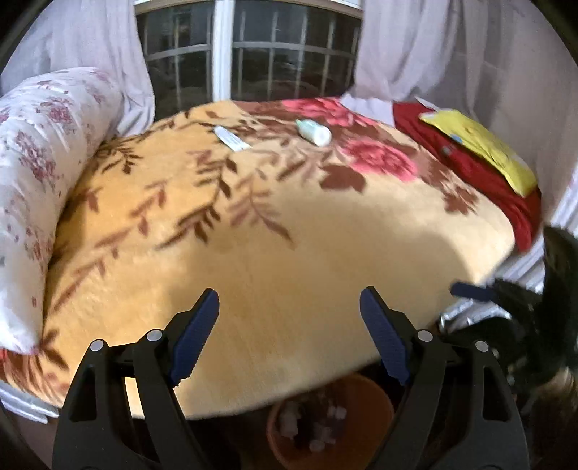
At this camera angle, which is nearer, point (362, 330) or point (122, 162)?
point (362, 330)

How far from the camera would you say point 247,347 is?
0.542ft

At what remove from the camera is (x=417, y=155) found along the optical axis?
1.723 ft

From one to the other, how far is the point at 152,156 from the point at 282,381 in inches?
18.25

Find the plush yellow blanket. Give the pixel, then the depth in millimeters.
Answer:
[270,253], 236 millimeters

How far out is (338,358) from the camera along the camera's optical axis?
0.570ft

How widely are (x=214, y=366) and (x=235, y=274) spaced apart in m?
0.093

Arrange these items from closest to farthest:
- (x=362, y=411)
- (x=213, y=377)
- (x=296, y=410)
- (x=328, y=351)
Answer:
(x=213, y=377), (x=328, y=351), (x=362, y=411), (x=296, y=410)

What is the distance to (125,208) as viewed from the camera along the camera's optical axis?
10.72 inches

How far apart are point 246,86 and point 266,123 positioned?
294mm

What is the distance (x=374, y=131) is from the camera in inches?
23.00

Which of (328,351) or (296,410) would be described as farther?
(296,410)

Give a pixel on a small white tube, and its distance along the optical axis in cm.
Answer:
(313,132), 44.9 cm

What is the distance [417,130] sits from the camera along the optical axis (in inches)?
22.77

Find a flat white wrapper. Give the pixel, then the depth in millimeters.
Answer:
(231,139), 433 millimeters

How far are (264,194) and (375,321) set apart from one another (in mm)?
275

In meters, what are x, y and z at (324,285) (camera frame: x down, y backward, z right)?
(0.048, -0.209, 0.033)

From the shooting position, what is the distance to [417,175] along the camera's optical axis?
449mm

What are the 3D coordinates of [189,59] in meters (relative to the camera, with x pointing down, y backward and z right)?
(-0.582, -0.507, -0.334)

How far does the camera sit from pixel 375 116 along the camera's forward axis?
62.1cm
